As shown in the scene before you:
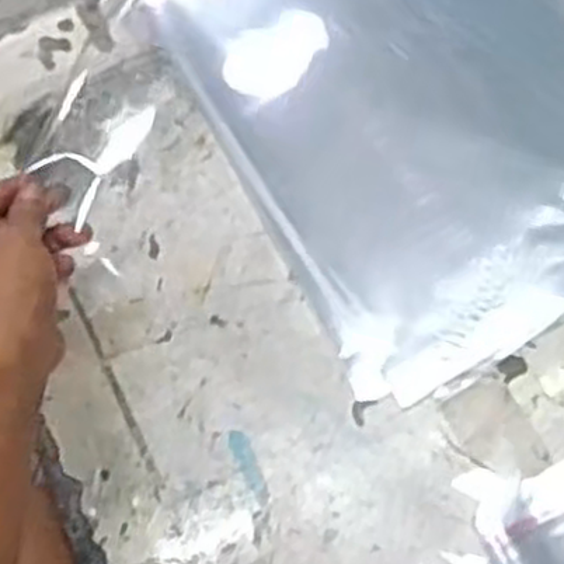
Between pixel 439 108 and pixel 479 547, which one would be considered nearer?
pixel 479 547

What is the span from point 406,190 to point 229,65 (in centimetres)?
18.1

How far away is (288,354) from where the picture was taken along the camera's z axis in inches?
26.88

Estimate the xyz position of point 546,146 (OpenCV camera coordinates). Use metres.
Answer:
(0.192, -0.099, 0.712)

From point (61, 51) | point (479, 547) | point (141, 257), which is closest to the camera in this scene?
point (479, 547)

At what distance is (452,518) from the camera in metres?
0.616

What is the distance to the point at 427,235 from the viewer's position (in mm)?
703

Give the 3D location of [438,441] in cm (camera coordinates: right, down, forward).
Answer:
(10.2, 10.3, 64.0)

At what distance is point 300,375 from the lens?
26.56 inches

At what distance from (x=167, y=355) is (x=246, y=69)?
0.784ft

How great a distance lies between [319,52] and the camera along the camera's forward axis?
2.565 feet

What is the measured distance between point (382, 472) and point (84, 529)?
18.9 centimetres

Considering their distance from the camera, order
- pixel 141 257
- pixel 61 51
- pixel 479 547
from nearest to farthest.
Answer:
pixel 479 547 < pixel 141 257 < pixel 61 51

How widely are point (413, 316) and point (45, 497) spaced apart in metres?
0.263

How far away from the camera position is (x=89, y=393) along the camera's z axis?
0.687 m

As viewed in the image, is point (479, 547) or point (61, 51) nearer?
point (479, 547)

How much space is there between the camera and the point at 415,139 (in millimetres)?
734

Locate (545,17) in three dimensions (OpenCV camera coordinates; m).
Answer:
(0.204, -0.206, 0.761)

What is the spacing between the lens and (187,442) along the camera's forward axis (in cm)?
66.6

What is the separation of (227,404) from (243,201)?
0.156 meters

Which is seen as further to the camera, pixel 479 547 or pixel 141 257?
pixel 141 257

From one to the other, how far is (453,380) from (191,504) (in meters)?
0.187

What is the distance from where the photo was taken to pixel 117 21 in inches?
32.31
